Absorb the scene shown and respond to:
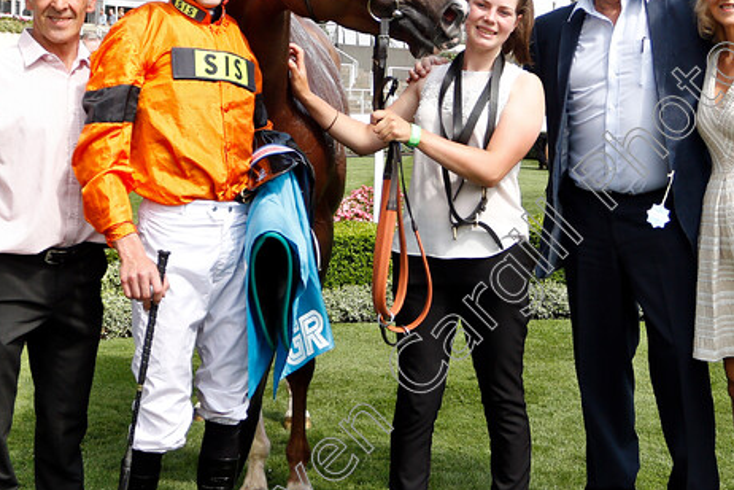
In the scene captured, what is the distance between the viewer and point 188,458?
12.9ft

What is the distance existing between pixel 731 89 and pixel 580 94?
1.68 ft

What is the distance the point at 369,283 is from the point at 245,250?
411 cm

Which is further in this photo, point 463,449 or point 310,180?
point 463,449

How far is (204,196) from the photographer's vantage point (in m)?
2.51

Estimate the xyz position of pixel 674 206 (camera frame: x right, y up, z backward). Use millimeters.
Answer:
(986, 125, -2903)

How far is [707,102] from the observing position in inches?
110

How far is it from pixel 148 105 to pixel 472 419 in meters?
2.56

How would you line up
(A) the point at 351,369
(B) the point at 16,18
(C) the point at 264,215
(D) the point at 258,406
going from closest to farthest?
(C) the point at 264,215
(D) the point at 258,406
(A) the point at 351,369
(B) the point at 16,18

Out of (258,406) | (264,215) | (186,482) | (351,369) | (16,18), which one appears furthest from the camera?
(16,18)

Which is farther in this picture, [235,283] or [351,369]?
[351,369]

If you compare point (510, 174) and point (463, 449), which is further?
point (463, 449)

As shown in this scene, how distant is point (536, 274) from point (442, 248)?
1.27 feet

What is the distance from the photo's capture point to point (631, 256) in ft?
9.75

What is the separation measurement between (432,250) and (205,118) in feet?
2.69

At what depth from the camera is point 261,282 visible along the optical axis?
8.62 feet

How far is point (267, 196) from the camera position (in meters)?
2.58

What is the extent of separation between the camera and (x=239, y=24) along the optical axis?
9.79 ft

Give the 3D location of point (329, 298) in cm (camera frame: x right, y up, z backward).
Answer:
(-25, -37, -642)

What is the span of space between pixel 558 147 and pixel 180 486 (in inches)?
75.7

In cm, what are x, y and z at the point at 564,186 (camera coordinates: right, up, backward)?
(68, 20, -312)

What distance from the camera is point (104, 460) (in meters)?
3.86

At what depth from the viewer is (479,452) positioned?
13.1ft
